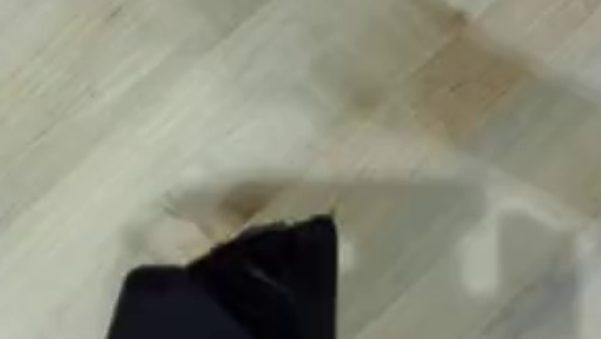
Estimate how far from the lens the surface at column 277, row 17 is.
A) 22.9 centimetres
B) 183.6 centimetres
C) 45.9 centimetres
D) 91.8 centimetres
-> C) 45.9 centimetres
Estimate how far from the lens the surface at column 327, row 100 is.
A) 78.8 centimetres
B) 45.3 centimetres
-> B) 45.3 centimetres
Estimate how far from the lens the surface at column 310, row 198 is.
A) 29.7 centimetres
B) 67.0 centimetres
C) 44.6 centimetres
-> C) 44.6 centimetres
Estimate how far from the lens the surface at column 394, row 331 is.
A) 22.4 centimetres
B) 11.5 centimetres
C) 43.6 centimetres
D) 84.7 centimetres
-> C) 43.6 centimetres
